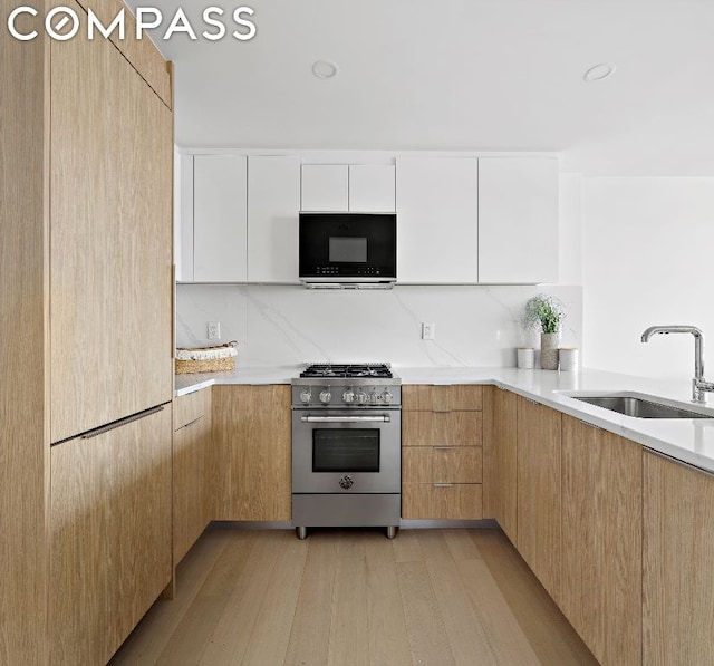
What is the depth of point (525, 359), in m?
3.498
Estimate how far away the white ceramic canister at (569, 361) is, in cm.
333.8
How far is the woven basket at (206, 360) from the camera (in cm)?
321.6
